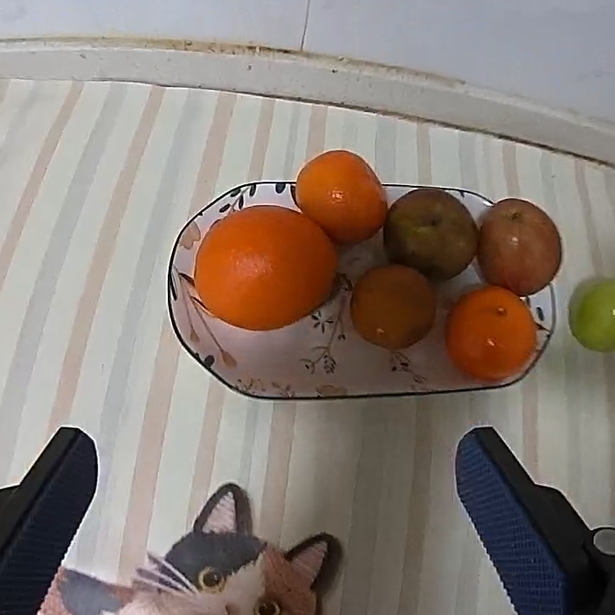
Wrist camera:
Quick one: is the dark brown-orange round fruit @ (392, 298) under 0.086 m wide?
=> Yes.
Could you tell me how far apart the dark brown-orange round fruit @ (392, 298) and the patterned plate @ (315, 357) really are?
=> 0.068 m or so.
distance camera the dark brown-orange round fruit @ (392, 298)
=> About 0.314 m from the camera.
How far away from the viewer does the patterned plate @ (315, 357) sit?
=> Somewhere near 0.347 m.
